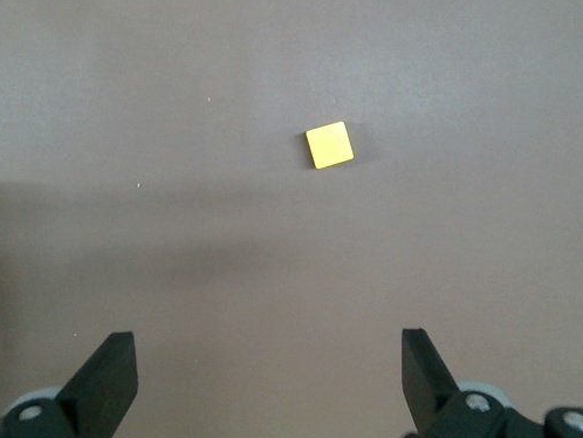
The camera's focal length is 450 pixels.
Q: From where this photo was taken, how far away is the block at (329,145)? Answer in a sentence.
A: From the lens, the block at (329,145) is about 584 millimeters away.
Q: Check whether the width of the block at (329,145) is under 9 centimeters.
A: Yes
